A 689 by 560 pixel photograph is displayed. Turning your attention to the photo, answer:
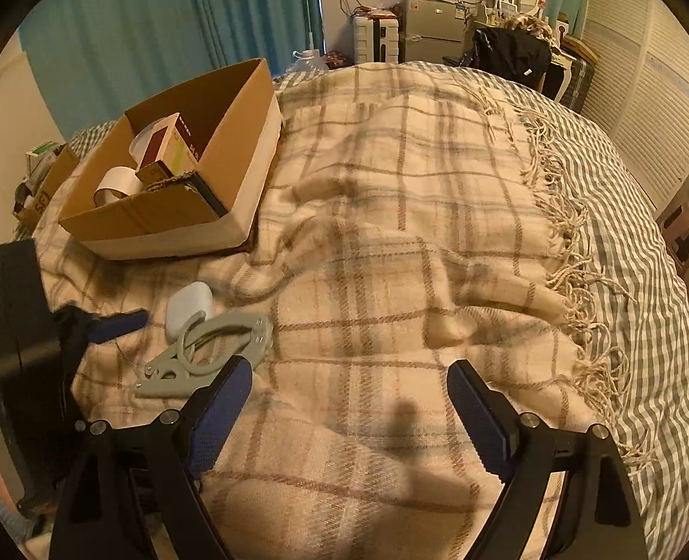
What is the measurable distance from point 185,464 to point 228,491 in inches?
2.17

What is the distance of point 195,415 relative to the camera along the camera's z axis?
69mm

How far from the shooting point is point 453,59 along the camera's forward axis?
114.4cm

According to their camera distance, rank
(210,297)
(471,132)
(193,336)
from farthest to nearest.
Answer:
1. (471,132)
2. (210,297)
3. (193,336)

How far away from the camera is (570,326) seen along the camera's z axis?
0.544ft

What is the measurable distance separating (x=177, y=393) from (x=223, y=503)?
10.1cm

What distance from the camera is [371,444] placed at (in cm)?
11.5

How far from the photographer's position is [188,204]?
17.2 cm

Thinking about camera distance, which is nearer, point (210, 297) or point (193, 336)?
point (193, 336)

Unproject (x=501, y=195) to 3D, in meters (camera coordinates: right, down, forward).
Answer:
(0.142, -0.077, 0.218)

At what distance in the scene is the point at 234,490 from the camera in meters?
0.089

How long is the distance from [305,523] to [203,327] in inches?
6.29

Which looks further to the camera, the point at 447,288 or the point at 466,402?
the point at 447,288

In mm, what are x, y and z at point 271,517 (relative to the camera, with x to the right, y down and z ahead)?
(-29, 92, 77)

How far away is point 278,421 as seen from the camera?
0.395 feet

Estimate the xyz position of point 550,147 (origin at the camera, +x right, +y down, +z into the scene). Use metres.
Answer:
(0.280, -0.183, 0.274)

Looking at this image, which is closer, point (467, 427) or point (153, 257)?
point (467, 427)

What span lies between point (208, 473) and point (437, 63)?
216.9cm

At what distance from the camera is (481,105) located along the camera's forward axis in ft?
0.942

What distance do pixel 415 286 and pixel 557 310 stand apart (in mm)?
114

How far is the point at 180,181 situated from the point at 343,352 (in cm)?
15.3

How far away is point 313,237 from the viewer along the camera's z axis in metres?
0.199

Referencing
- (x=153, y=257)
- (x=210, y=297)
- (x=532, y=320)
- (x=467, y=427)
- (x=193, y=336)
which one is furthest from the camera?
(x=153, y=257)
